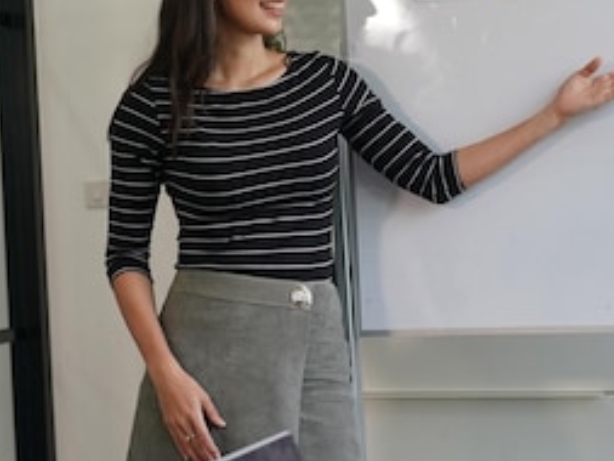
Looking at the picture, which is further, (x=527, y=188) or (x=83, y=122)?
(x=83, y=122)

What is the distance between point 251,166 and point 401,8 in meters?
0.48

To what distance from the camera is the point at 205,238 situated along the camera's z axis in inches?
99.1

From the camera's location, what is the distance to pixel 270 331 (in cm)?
246

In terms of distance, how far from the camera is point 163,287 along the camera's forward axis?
3677mm

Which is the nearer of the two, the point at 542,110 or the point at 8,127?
the point at 542,110

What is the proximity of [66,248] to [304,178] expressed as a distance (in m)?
1.56

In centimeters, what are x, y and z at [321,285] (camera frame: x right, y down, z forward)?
(3, 10, 252)

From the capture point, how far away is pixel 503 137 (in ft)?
8.50

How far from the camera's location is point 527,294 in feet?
8.59

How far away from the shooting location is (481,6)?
2640 millimetres

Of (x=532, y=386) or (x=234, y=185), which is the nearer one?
(x=234, y=185)

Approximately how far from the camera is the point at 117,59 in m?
3.79

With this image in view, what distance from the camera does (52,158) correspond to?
12.8ft

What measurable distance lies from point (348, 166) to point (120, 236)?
47cm

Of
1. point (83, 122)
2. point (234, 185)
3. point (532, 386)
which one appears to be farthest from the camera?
point (83, 122)

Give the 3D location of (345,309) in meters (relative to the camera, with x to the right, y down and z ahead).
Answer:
(0.08, 0.15, 2.72)

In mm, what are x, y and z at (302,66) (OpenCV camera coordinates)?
(-8, -298, 2546)

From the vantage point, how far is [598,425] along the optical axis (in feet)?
9.81

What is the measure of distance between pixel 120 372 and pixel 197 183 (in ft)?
4.79

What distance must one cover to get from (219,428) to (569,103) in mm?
864

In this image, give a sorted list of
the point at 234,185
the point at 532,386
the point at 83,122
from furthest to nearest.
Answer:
the point at 83,122
the point at 532,386
the point at 234,185

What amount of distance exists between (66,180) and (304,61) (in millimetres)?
1487
